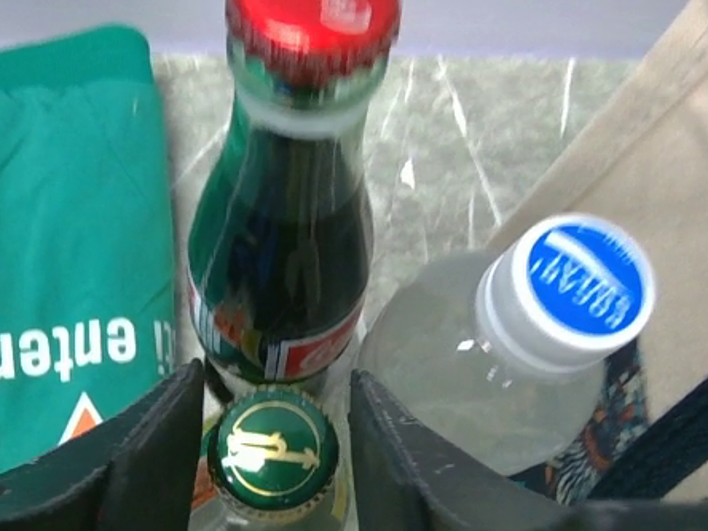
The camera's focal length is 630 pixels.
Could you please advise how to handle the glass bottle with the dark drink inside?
Grip gently and keep it upright.

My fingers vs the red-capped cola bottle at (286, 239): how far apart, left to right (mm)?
2 millimeters right

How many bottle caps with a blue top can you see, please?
There is one cap with a blue top.

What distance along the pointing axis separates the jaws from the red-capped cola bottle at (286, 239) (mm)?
Approximately 21 millimeters

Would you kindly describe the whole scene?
Three bottles stand close together on a scuffed grey surface, with dark gripper fingers around the green-capped one nearest the camera. A green item with white lettering lies to the left, and beige fabric is on the right.

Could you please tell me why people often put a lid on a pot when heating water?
A lid keeps the heat in, so the water boils sooner.

